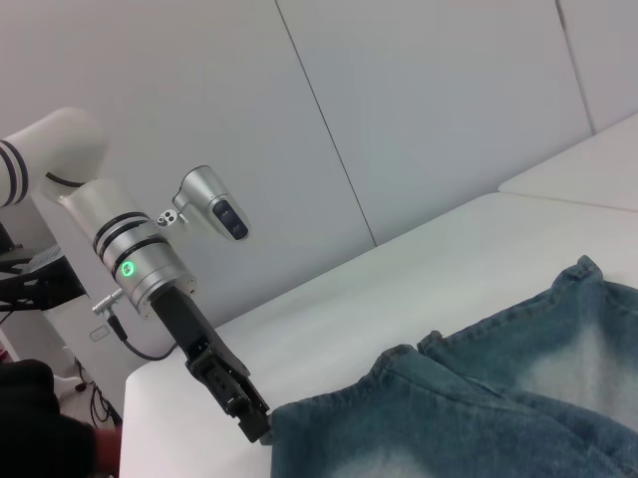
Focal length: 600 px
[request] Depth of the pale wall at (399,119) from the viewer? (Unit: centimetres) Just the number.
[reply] 87.5
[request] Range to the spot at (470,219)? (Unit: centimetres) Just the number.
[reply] 83.4
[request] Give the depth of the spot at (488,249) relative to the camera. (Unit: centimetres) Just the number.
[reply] 70.9
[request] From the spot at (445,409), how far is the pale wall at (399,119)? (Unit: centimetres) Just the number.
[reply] 53.9
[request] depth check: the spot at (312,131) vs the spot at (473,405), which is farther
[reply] spot at (312,131)
